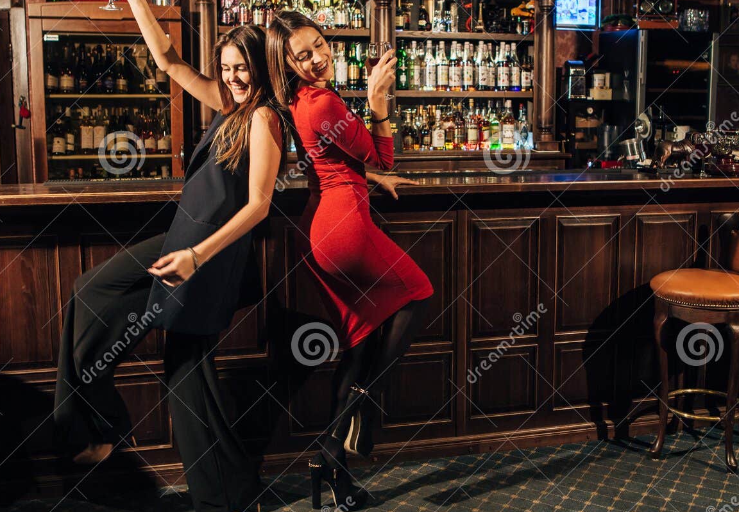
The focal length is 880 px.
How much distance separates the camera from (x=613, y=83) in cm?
695

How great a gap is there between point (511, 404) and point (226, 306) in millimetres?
1434

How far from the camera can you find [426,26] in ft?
20.3

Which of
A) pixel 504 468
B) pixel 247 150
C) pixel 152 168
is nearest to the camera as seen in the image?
pixel 247 150

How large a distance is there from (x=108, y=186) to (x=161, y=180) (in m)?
0.57

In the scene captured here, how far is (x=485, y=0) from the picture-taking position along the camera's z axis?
6402mm

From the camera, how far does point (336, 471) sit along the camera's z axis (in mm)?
3104

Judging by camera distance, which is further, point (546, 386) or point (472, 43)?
point (472, 43)

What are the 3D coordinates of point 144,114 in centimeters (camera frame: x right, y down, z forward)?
(-150, -95, 596)

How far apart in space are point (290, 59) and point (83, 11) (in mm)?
3321

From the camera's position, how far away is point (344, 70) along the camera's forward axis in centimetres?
607

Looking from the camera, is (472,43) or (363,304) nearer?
(363,304)

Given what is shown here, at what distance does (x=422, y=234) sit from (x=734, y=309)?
1250 mm

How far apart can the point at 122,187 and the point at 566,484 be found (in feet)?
6.72

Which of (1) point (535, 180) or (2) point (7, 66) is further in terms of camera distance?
(2) point (7, 66)

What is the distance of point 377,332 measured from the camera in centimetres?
312

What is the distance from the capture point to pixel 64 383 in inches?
115

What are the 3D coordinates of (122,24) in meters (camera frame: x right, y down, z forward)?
(-1.57, -1.47, 5.66)

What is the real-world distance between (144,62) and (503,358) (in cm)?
350

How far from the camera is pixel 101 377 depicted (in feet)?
9.65

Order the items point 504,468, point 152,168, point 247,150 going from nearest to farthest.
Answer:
point 247,150, point 504,468, point 152,168

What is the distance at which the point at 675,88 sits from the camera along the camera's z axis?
22.6 feet

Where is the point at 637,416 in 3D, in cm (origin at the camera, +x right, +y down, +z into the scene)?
(120, 72, 386)
